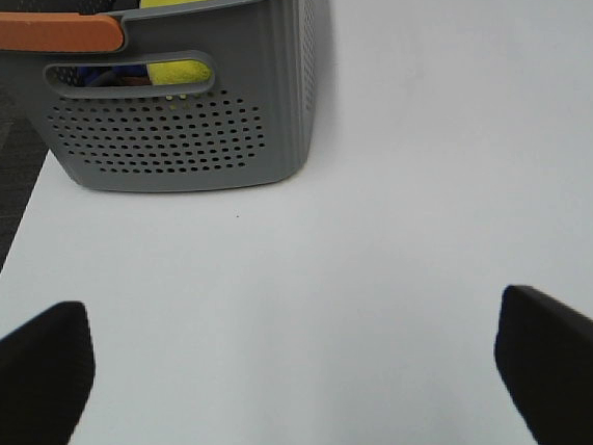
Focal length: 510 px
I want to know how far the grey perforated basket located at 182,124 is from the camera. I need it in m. 0.390
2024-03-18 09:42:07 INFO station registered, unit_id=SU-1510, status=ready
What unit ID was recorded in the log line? The recorded unit ID is SU-1510.
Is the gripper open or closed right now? The gripper is open, with its two dark fingertips wide apart.
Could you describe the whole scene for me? A grey plastic basket with small holes in its side sits on a plain white surface, at the upper left of the view. It has an orange piece at its rim, and yellow and dark blue things show through an opening in its side. Two dark gripper tips reach in from the left and right edges, and most of the white surface is bare.
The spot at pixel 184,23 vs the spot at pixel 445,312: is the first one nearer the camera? yes
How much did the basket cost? Can't tell from the photo.
